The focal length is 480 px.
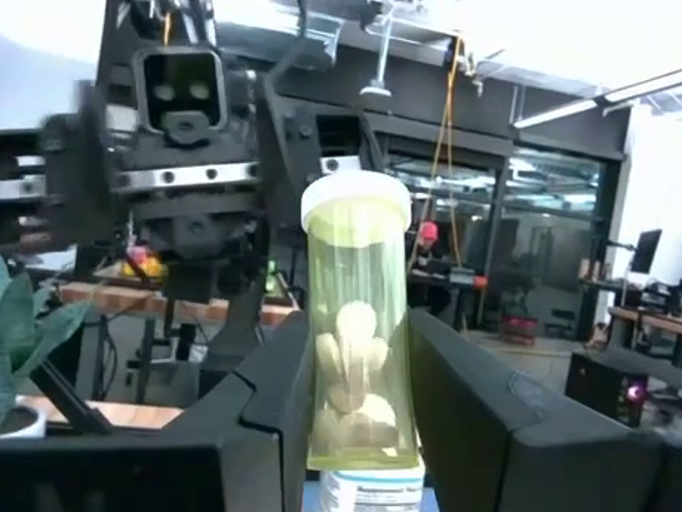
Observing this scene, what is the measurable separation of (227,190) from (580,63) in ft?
16.38

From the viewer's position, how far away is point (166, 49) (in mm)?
245

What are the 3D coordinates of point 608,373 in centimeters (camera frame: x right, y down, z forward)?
(182.1, 79.7, 331.5)

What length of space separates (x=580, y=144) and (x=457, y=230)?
5.127ft

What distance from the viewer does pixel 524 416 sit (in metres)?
0.06

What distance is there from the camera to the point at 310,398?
8.6 centimetres

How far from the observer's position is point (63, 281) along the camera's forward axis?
1.59 m

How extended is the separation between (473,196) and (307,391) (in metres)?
5.05

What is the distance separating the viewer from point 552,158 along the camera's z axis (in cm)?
497.3

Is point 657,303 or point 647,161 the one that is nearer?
point 657,303

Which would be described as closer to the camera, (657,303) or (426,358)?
(426,358)

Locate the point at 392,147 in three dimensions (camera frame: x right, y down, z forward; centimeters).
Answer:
(50.3, -107.3, 479.1)

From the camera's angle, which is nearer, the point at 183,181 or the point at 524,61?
the point at 183,181

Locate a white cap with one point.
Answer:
[358,199]

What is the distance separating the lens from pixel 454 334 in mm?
92

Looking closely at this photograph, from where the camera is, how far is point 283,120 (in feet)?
0.73

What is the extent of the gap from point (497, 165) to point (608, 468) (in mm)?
5199

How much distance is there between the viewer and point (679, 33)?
376.8 cm
